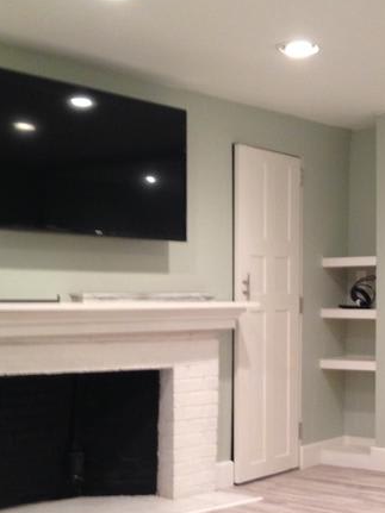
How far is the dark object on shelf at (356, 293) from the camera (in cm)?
578.5
